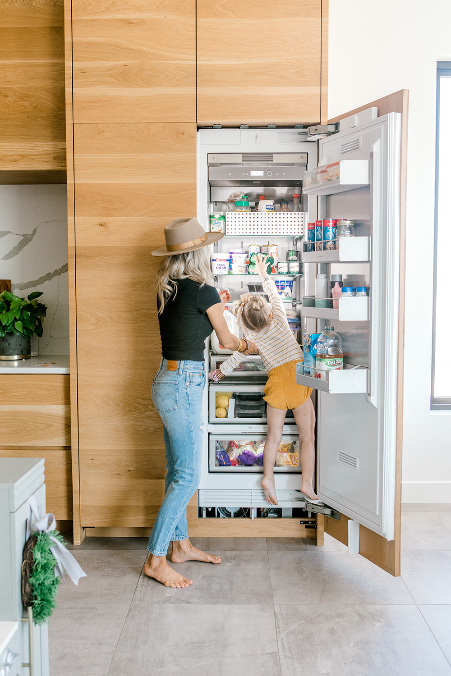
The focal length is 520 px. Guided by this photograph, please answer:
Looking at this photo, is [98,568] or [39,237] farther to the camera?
[39,237]

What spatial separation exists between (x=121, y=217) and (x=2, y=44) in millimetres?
1141

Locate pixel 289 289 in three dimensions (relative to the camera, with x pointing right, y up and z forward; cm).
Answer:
(33, 25, 264)

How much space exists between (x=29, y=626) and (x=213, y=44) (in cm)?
240

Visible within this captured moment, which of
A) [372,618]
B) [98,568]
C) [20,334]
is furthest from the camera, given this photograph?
[20,334]

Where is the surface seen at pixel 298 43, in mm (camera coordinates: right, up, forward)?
(338, 1361, 2387)

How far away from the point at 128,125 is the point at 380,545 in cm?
220

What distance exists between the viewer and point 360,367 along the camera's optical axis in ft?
7.11

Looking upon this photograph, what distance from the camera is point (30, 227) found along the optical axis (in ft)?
10.3

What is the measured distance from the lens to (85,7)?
7.89 feet

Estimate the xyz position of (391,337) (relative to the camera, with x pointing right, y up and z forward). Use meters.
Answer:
(0.65, 0.00, 2.02)

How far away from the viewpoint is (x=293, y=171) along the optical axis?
253cm

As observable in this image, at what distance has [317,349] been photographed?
2248 millimetres

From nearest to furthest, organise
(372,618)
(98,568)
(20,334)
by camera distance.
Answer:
(372,618), (98,568), (20,334)

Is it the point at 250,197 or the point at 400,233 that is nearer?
the point at 400,233

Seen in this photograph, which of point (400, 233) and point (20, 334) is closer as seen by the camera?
point (400, 233)

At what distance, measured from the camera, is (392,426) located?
6.81 feet

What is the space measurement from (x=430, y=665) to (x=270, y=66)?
2495 millimetres

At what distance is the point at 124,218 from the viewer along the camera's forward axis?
2488 mm

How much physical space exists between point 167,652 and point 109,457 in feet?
3.24

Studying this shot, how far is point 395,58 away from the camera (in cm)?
290

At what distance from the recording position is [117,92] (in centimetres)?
245

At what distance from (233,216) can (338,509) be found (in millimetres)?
1491
